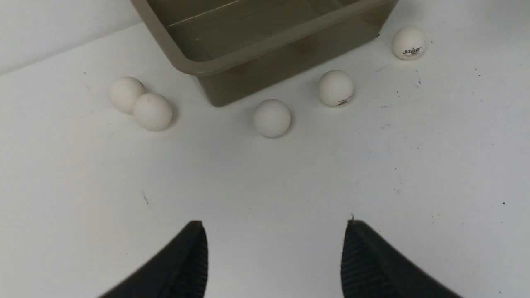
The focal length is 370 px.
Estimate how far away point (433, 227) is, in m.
0.35
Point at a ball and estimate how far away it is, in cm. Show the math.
Pixel: (271, 113)
Edge pixels: (272, 99), (272, 137)
Span in the image = 137 - 99 = 38 px
True span: about 3.9 cm
Depth = focal length * true span / span in the image = 370 * 3.9 / 38 = 38.0 cm
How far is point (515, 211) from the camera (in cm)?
35.8
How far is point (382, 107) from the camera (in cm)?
43.1
